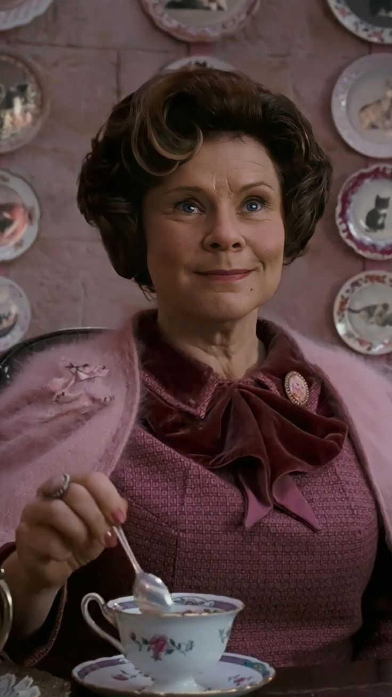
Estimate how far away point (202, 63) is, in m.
2.676
